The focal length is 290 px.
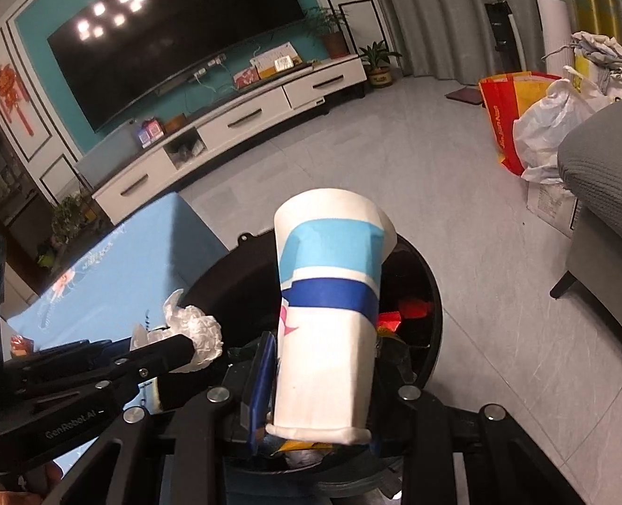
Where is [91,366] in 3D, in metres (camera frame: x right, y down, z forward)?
(-0.135, 0.067, 0.128)

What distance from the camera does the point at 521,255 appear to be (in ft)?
1.965

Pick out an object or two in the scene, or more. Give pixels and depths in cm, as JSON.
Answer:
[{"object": "black bin", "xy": [432, 299], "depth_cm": 16.0}]

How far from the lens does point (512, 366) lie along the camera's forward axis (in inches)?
17.25

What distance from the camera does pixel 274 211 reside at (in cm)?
114.7

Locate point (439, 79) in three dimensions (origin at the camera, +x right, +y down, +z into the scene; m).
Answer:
(0.988, -1.363, 1.797)

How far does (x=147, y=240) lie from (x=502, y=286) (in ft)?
2.399

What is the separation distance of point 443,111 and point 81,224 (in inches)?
96.27

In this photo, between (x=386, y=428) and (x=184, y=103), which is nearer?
(x=386, y=428)

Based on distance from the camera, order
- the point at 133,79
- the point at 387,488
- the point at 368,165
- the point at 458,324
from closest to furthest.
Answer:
1. the point at 387,488
2. the point at 458,324
3. the point at 368,165
4. the point at 133,79

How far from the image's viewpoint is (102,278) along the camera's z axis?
1.254 ft

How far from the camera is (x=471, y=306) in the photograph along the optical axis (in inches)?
22.41

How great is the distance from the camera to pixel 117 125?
154.4 cm

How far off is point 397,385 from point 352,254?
4.2 cm

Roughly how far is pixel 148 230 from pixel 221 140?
144.3 centimetres

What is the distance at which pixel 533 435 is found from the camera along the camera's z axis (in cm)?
32.7

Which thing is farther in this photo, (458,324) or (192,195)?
(192,195)

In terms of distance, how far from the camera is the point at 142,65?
1.366 meters
